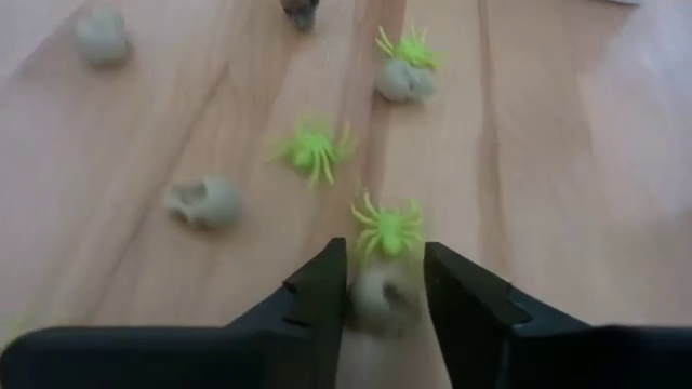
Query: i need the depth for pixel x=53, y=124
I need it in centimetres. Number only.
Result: 11.8
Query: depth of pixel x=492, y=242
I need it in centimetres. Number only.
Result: 12.8
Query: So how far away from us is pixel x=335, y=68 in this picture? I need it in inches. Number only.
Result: 6.1
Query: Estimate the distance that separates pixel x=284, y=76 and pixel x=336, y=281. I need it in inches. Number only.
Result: 3.8
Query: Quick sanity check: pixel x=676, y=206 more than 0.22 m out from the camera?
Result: no
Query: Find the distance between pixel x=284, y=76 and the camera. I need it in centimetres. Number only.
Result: 14.6
